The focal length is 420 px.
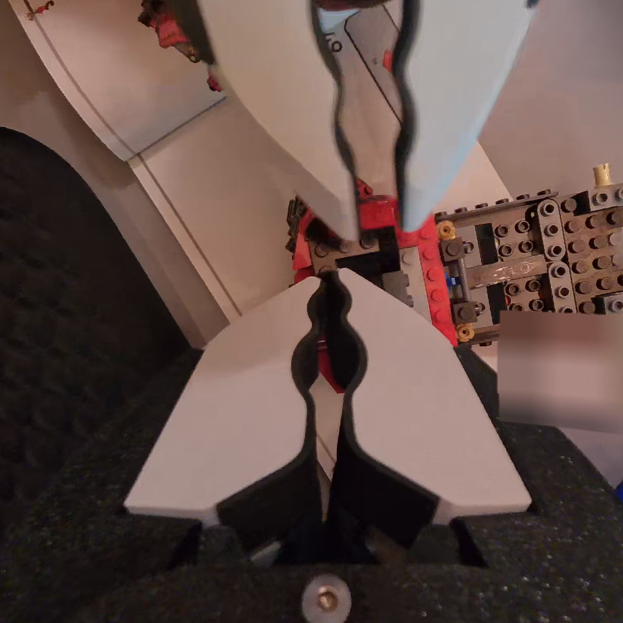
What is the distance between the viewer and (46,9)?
0.539ft

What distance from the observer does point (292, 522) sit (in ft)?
0.247

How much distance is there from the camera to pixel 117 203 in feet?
0.604

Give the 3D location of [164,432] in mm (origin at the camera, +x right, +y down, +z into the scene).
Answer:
(-26, 22, 77)

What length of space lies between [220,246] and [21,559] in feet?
0.442

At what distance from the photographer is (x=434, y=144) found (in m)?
0.096

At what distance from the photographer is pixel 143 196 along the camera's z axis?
0.600 feet

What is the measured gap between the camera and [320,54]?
3.40 inches

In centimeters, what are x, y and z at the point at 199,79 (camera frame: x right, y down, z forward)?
(-4.3, -9.2, 16.9)

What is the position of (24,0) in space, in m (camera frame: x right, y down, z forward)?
(-0.108, -0.118, 0.166)

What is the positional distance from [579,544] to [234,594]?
4.7cm

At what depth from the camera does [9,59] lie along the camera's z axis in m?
0.184

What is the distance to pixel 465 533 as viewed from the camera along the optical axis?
0.059 meters

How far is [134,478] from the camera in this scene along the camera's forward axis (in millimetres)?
70
